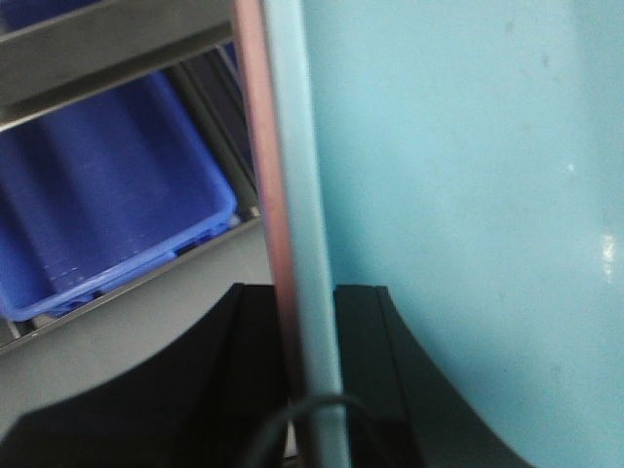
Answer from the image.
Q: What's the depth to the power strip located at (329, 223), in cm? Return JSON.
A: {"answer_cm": null}
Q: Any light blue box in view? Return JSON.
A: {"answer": true}
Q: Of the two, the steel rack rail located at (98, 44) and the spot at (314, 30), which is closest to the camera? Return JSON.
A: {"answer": "spot at (314, 30)"}
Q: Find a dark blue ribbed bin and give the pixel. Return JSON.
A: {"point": [108, 205]}
